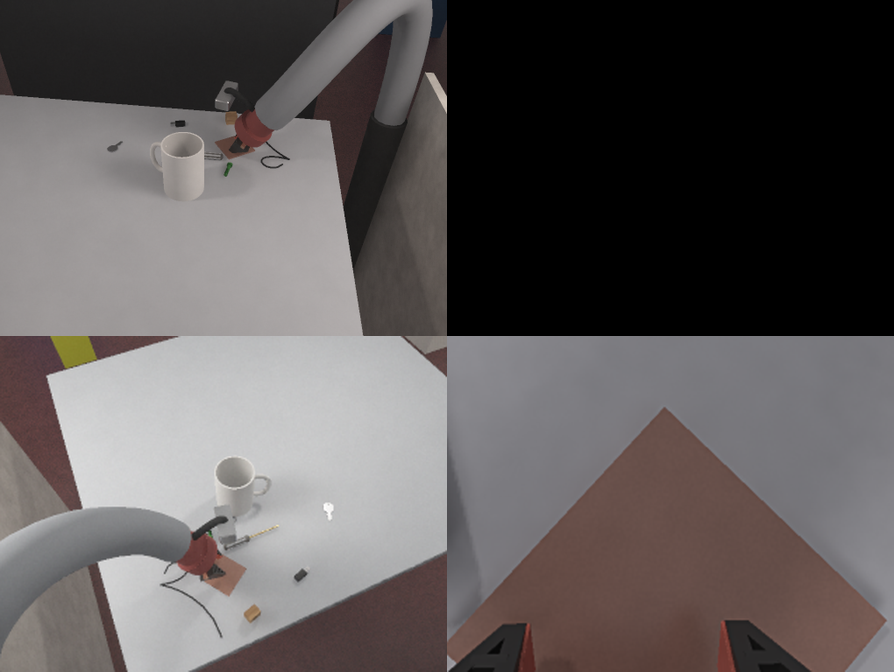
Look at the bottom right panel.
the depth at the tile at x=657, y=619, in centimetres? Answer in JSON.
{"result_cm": 13.5}
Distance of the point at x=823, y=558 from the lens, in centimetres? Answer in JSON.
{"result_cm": 14.9}
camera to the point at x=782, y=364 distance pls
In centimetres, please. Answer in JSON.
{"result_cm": 15.1}
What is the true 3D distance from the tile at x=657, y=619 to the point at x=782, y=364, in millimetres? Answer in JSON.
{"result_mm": 64}
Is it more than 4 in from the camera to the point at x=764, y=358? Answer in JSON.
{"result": true}
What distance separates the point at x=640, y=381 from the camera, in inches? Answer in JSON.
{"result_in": 5.7}
